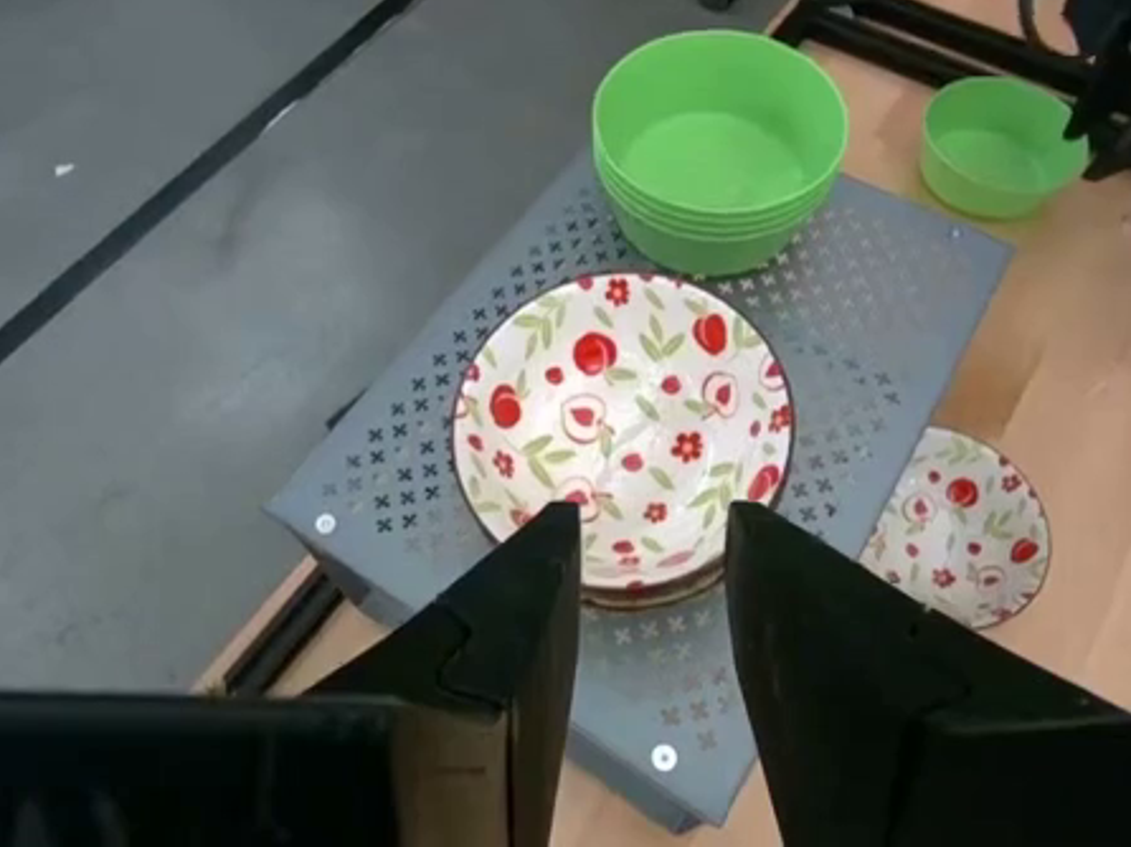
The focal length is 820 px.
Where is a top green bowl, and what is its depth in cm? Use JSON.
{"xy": [721, 112], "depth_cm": 44.4}
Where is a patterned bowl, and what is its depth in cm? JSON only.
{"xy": [625, 394], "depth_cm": 33.5}
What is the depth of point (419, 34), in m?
2.041
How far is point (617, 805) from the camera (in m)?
0.443
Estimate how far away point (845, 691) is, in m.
0.069
